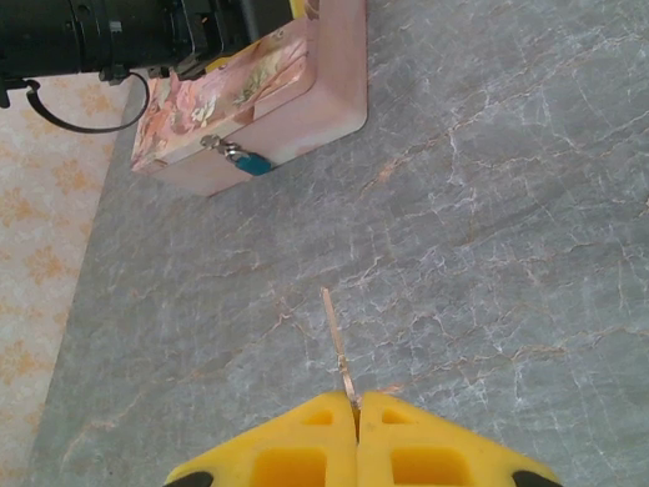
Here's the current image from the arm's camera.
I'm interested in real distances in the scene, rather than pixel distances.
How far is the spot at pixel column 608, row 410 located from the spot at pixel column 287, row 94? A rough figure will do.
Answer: approx 12 inches
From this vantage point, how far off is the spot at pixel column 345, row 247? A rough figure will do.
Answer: Estimated at 16 inches.
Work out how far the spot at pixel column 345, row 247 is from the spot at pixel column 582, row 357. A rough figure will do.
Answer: The distance is about 8 inches.
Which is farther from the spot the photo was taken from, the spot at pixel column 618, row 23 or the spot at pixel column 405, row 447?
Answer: That's the spot at pixel column 618, row 23.
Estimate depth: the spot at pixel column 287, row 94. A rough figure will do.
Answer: Maybe 15 inches.
